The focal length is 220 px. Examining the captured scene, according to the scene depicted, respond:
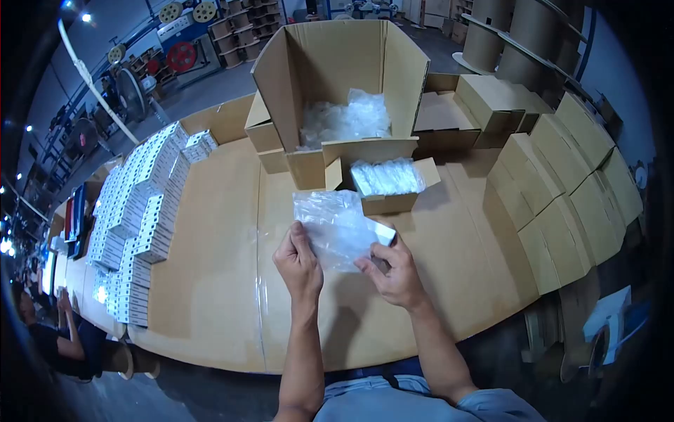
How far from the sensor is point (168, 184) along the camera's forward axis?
1.957 ft

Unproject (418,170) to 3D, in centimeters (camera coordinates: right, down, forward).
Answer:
(20.9, -9.8, 48.7)

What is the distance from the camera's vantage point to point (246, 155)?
2.299ft

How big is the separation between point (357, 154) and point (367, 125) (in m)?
0.152

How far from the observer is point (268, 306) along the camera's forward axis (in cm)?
46.7

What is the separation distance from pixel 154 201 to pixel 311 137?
581 millimetres

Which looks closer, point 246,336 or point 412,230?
point 246,336

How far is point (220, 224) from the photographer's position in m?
0.586

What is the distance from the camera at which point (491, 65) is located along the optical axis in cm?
86.7

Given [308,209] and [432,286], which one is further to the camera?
[432,286]

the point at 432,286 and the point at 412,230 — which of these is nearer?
the point at 432,286

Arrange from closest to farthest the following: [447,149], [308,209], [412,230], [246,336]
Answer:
[308,209] < [246,336] < [412,230] < [447,149]

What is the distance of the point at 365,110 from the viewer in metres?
0.668

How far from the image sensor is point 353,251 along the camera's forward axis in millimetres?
315

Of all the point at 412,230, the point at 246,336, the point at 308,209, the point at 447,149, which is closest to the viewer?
the point at 308,209

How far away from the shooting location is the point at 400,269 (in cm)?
28.5

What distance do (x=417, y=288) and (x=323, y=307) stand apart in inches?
10.00

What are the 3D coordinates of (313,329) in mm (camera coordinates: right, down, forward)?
(-29, 189, 310)

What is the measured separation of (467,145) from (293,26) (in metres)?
0.649

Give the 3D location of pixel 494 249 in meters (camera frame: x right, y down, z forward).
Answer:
(0.451, 0.105, 0.471)

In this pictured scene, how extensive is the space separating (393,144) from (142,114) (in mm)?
1598

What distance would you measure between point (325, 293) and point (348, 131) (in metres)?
0.436

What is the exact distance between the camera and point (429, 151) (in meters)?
0.590
